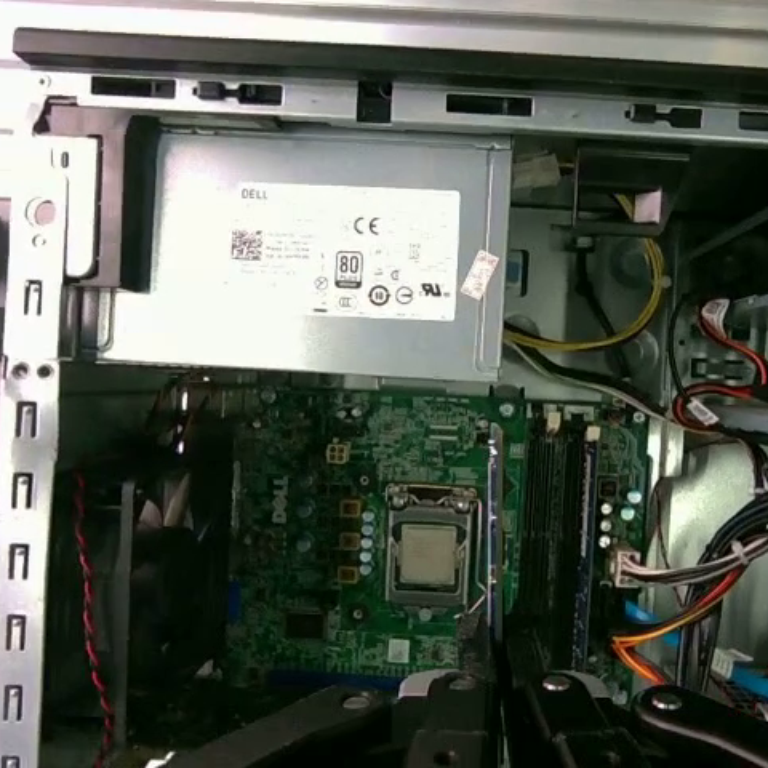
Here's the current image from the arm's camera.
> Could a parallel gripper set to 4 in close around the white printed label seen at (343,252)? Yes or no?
Yes.
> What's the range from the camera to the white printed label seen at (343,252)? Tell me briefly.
8.2 in.
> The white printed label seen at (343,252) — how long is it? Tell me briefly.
I'd guess 2.9 in.
